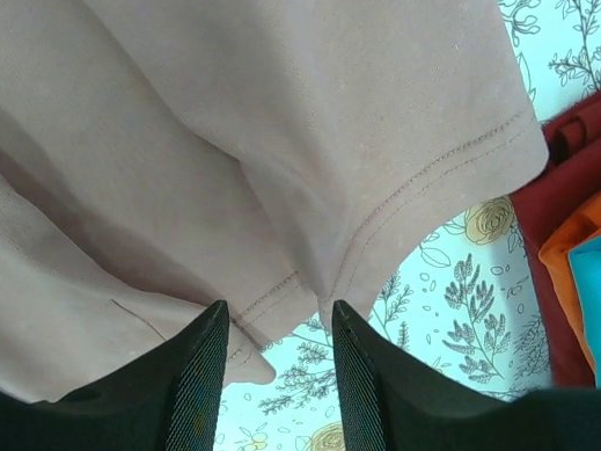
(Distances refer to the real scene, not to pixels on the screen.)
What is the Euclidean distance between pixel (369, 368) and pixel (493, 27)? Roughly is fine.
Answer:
14 cm
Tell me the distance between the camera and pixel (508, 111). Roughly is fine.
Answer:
17 cm
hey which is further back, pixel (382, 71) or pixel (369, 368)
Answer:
pixel (382, 71)
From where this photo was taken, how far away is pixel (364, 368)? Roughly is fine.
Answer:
9 cm
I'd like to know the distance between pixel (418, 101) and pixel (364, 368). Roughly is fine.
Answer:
12 cm
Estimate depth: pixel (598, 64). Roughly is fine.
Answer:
19 cm
